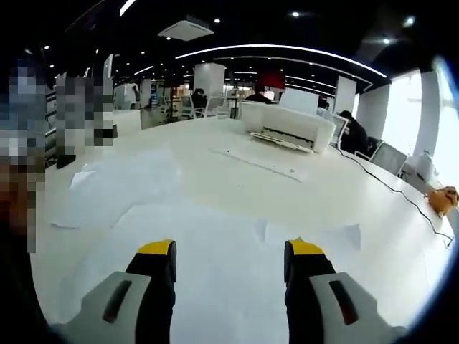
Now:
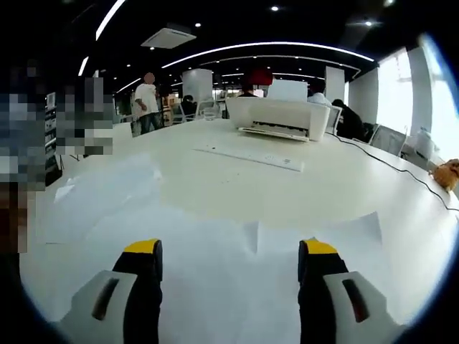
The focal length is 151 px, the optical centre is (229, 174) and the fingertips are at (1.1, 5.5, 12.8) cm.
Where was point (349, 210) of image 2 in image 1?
[340, 220]
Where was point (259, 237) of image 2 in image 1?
[266, 235]
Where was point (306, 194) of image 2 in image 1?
[306, 201]
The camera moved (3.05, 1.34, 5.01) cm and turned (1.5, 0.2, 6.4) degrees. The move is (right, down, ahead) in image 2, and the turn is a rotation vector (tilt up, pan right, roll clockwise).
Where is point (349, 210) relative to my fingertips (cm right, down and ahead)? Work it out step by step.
Match in image 1: (340, 220)
Lens distortion: too large to triangulate
Estimated depth ≈ 16.6 cm
Right of the camera ≈ 17.6 cm
Down from the camera ≈ 5.3 cm
From the fingertips = (right, down, depth) - fingertips = (17.6, 5.3, 16.6) - (1.1, 5.5, 12.8) = (16.5, -0.2, 3.8) cm
Between the fingers? no
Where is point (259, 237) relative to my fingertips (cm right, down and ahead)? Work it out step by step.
Match in image 1: (266, 235)
Lens distortion: too large to triangulate
Estimated depth ≈ 14.5 cm
Right of the camera ≈ 3.0 cm
Down from the camera ≈ 6.6 cm
From the fingertips = (right, down, depth) - fingertips = (3.0, 6.6, 14.5) - (1.1, 5.5, 12.8) = (1.9, 1.1, 1.7) cm
Between the fingers? no
